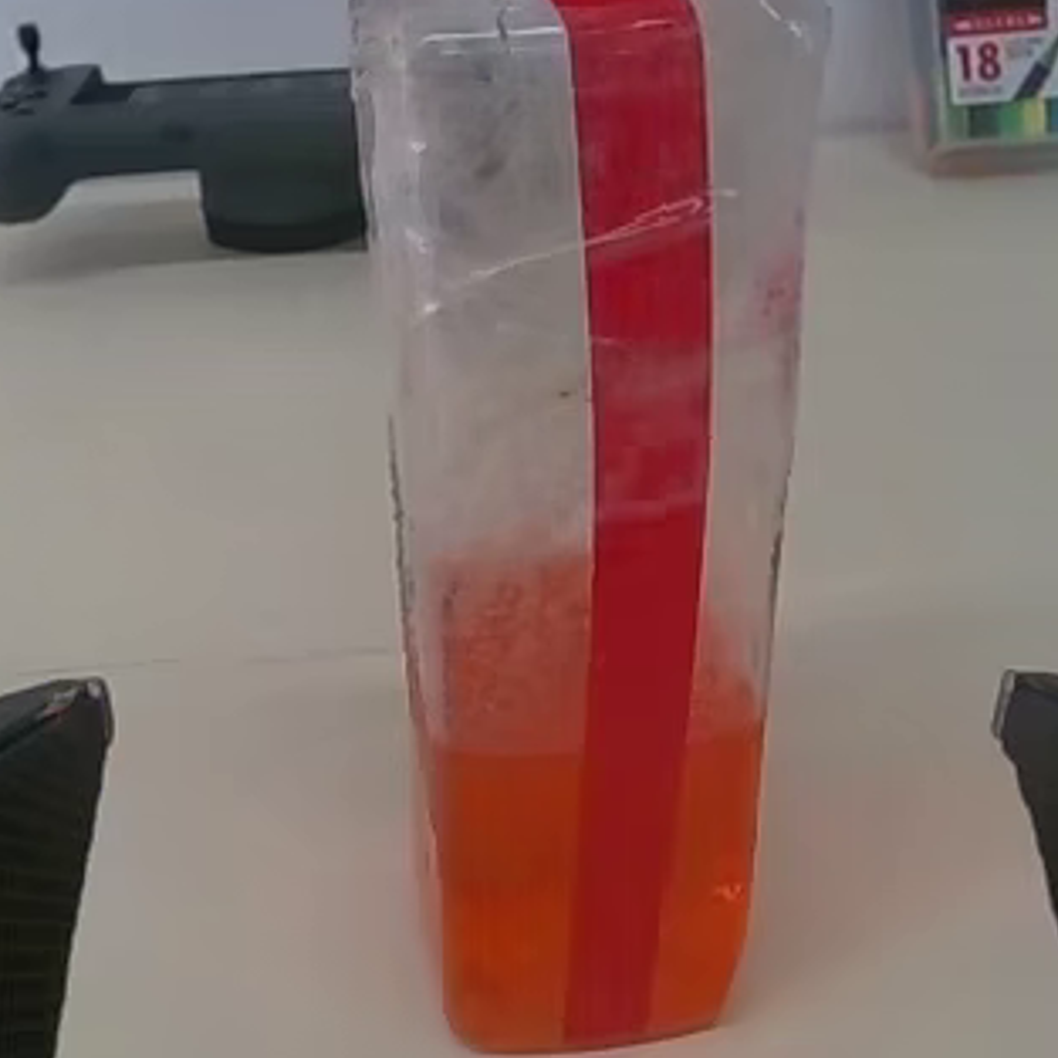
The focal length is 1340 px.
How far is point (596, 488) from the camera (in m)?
0.137
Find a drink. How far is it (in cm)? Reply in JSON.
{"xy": [593, 890], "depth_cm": 16.0}
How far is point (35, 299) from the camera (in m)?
0.436
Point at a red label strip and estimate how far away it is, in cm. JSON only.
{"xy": [630, 329], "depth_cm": 13.0}
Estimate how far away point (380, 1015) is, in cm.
17.9
